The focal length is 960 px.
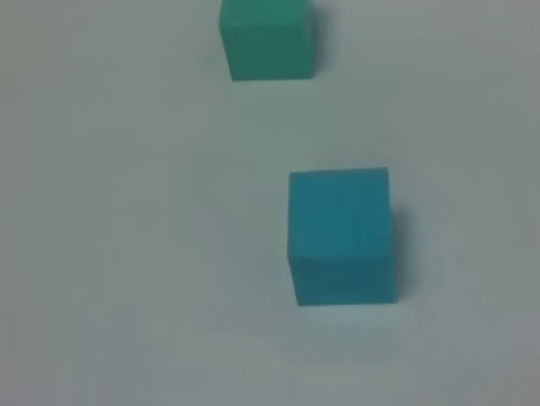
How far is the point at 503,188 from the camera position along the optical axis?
40.7cm

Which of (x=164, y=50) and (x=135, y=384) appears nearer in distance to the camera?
(x=135, y=384)

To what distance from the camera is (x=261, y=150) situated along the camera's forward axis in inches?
16.91

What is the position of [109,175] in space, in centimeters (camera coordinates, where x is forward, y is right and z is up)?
(42.7, -7.1, 1.2)

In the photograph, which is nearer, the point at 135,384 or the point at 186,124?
the point at 135,384

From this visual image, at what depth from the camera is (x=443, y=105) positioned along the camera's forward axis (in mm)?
438

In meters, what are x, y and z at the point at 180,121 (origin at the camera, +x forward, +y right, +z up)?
(0.444, -0.041, 0.038)

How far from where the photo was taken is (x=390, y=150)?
16.69 inches

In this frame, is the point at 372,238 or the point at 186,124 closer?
the point at 372,238

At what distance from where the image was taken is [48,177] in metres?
0.429

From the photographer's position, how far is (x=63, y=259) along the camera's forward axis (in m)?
0.401

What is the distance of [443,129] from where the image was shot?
0.429 m

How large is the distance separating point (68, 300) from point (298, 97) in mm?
142

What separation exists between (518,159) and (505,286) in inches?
2.53

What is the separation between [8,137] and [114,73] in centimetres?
6.0

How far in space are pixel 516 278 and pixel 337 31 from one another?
0.519ft

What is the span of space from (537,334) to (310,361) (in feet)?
0.279

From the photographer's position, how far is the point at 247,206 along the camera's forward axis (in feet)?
1.349

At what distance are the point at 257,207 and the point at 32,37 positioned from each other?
16.2cm

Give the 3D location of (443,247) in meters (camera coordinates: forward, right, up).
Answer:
(0.392, 0.070, -0.018)

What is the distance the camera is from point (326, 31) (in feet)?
1.548
